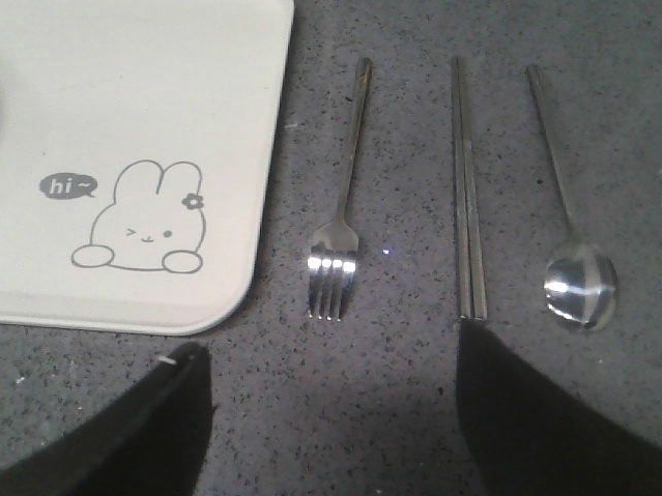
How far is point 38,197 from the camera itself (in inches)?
11.12

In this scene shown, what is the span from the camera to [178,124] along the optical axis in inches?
12.14

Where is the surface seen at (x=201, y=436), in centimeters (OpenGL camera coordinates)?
(-2.7, -4.0, -10.9)

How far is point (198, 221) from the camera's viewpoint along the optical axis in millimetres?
277

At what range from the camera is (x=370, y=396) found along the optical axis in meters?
0.24

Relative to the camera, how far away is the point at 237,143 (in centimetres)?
30.2

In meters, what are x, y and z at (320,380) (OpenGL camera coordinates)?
(-0.005, -0.062, -0.240)

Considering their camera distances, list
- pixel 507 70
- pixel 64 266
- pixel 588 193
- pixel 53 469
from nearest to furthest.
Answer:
pixel 53 469 < pixel 64 266 < pixel 588 193 < pixel 507 70

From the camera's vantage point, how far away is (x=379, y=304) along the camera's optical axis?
0.847ft

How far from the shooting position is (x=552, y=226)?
0.921 ft

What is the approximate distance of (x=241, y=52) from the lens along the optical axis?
1.109 feet

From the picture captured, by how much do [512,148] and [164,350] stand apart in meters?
0.23

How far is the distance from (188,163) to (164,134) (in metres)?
0.03

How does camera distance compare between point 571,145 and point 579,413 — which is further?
point 571,145

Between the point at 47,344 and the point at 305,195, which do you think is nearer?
the point at 47,344

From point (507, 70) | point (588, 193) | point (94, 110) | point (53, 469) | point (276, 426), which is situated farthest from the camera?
point (507, 70)

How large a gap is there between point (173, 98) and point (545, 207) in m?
0.23

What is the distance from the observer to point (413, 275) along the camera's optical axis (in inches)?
10.46

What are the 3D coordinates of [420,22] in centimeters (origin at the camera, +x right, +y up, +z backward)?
(6.3, 15.9, -35.8)

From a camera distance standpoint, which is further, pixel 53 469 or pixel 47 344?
pixel 47 344

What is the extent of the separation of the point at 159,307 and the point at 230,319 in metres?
0.04

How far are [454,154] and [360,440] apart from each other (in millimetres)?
169

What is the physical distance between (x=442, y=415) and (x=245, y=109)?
0.21m
